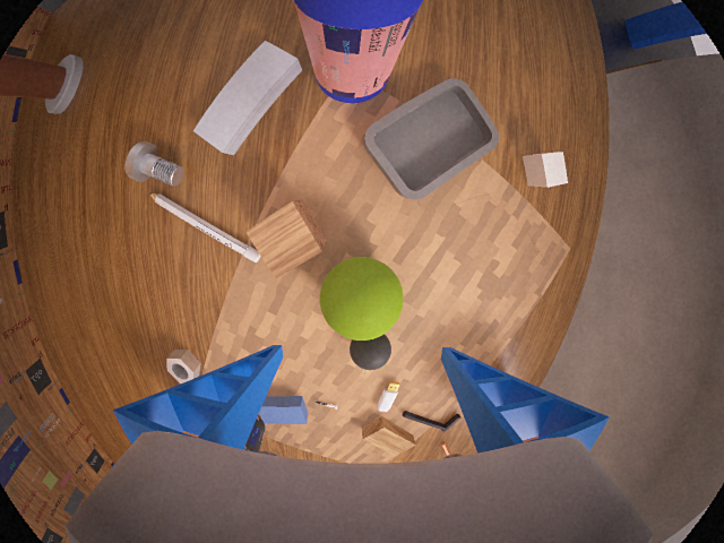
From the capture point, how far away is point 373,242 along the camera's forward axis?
22.8cm

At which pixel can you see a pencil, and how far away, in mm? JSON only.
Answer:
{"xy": [207, 227], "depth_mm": 204}

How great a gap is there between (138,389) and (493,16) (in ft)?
2.252

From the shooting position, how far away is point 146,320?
0.787 ft

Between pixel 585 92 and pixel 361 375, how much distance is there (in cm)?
44.3

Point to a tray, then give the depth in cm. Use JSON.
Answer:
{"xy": [431, 138], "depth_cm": 19.8}

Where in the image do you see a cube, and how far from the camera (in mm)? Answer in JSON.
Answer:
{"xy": [287, 238], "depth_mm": 180}

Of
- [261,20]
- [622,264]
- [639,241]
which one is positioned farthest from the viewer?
[622,264]

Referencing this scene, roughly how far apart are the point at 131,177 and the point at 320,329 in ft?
0.789

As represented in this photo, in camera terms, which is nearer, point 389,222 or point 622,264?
point 389,222

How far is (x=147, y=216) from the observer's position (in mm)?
203

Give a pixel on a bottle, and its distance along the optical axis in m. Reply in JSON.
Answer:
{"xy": [354, 43], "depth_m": 0.092}

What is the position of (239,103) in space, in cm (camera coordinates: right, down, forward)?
(-9.7, -13.3, 16.0)

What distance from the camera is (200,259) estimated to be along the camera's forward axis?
22.2 cm

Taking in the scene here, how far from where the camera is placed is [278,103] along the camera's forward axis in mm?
184

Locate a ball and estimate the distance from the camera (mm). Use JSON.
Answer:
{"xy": [361, 299], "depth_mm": 174}

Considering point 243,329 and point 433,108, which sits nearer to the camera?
point 433,108

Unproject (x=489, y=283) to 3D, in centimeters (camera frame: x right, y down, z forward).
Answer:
(13.2, 1.2, 24.8)

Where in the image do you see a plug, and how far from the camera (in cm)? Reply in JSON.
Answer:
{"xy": [388, 396], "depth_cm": 27.5}

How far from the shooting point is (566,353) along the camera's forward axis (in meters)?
0.469

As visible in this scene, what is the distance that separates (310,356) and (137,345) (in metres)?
0.250

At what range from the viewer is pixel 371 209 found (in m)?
0.219

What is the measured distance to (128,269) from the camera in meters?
0.219
